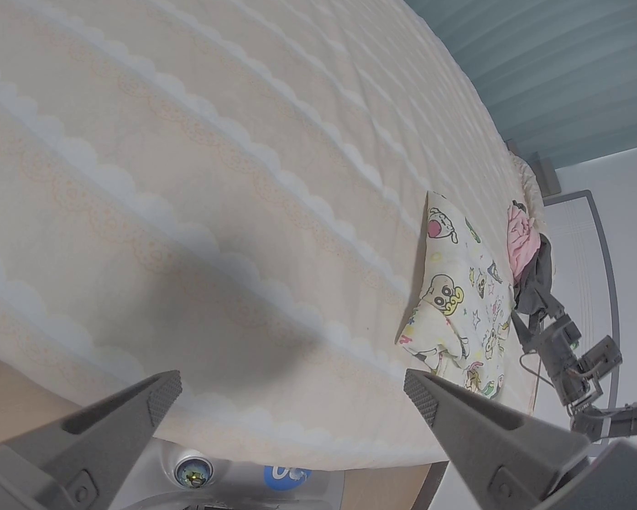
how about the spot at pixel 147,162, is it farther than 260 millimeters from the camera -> no
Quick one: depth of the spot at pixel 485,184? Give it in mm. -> 532 millimeters
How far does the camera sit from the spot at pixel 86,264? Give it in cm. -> 8.3 centimeters
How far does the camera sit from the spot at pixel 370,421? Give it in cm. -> 18.1 centimeters
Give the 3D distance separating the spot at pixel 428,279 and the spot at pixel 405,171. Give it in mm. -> 135 millimeters
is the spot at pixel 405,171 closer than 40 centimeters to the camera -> yes
